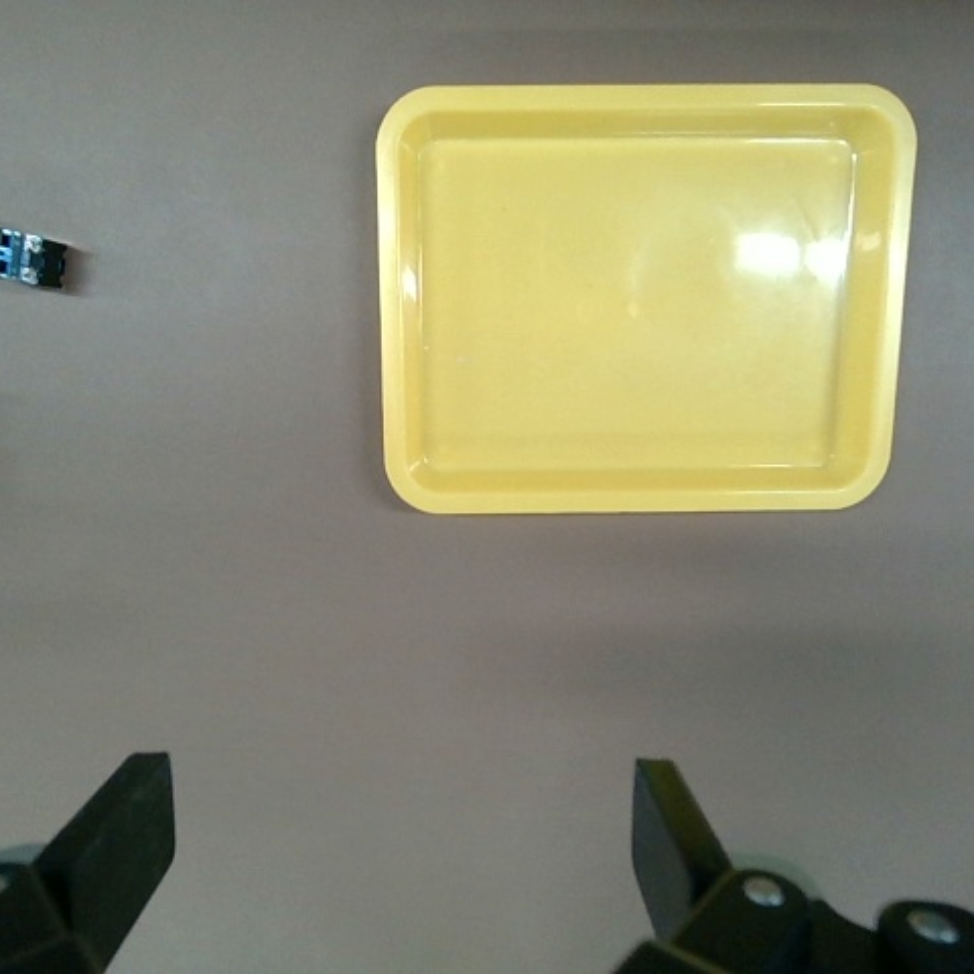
Grasp planning: width of the yellow tray @ <646, 295>? Reply in plain English. -> Width-wise, the yellow tray @ <646, 295> comes in at 335 mm.
